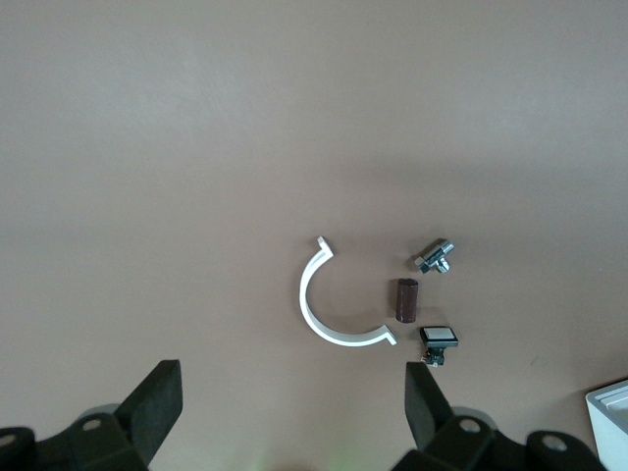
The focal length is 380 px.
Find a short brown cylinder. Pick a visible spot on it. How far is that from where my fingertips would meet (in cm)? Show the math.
Where the fingertips would meet: at (293, 383), depth: about 16.4 cm
Short brown cylinder: at (406, 300), depth: about 56.4 cm
Ahead = object depth - fingertip depth = 56.4 - 16.4 = 40.0 cm
Right of the fingertips: about 14.3 cm
Down from the fingertips: about 2.8 cm
Distance = sqrt(ahead^2 + right^2 + down^2) = sqrt(40.0^2 + 14.3^2 + 2.8^2) = 42.6 cm
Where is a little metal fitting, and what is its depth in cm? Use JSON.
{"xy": [434, 256], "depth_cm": 54.7}
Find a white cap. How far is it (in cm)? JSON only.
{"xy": [439, 340], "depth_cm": 57.1}
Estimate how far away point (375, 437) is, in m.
0.653
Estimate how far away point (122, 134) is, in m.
0.504
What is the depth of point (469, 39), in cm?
48.4
